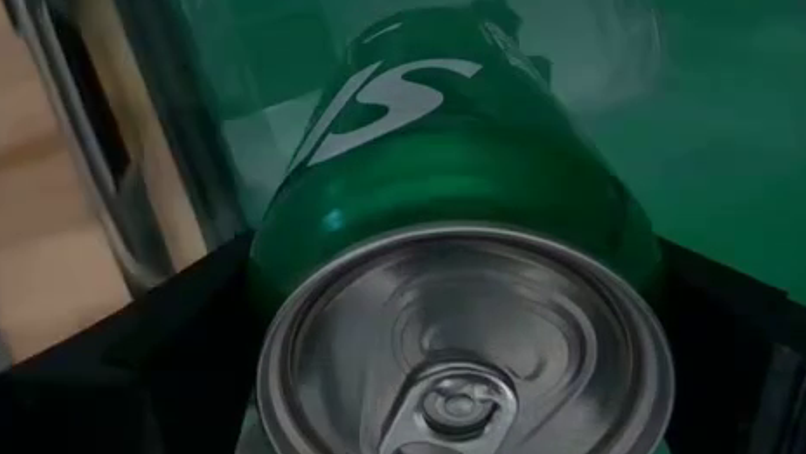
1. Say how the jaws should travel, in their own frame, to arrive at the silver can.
For the tool tip to get to the silver can, move it 0.3 cm right, 0.2 cm down and 2.6 cm back.
